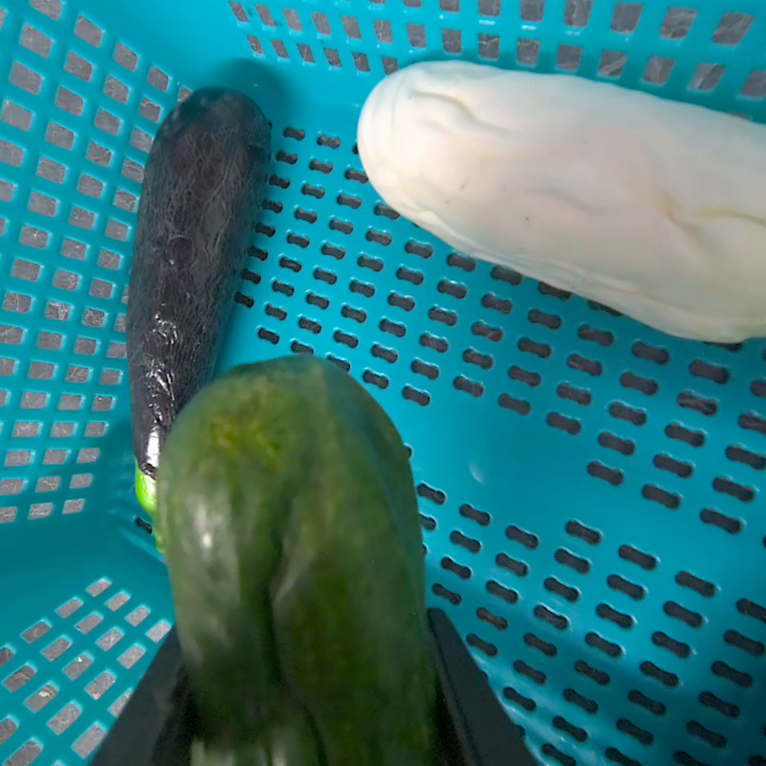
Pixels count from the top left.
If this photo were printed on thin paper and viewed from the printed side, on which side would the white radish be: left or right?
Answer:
Right
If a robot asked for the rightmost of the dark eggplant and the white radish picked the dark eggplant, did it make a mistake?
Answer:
Yes
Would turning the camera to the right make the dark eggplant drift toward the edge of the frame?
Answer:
Yes
